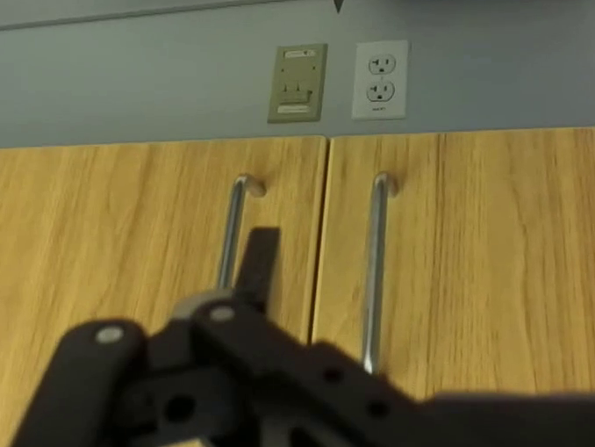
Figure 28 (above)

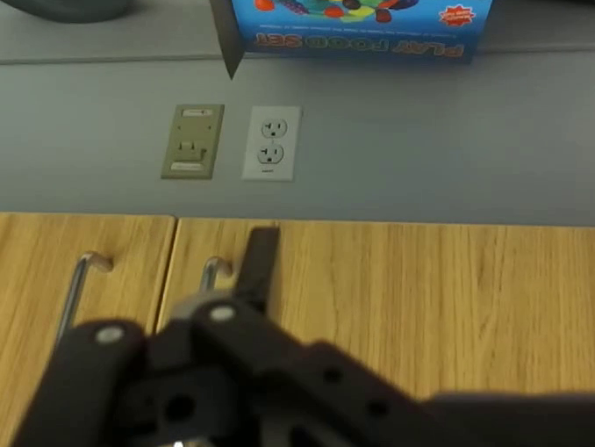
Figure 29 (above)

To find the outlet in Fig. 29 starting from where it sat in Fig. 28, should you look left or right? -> left
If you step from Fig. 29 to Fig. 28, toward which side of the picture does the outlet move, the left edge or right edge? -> right edge
